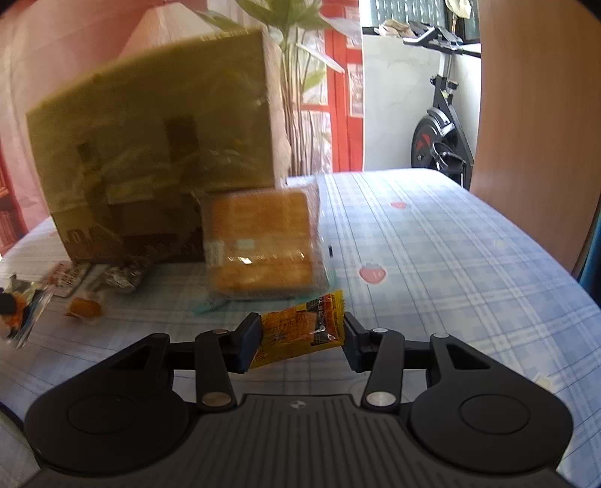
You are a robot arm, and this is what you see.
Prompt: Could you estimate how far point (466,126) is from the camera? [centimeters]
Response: 115.6 cm from the camera.

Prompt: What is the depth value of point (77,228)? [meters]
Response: 0.259 m.

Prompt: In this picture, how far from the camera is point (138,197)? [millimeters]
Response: I'd estimate 233 mm.

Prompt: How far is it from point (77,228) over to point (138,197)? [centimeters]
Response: Somewhere around 11.7 cm.

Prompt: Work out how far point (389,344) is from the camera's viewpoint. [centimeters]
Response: Maybe 8.1 cm.

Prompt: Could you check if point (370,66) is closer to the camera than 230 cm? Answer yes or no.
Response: yes

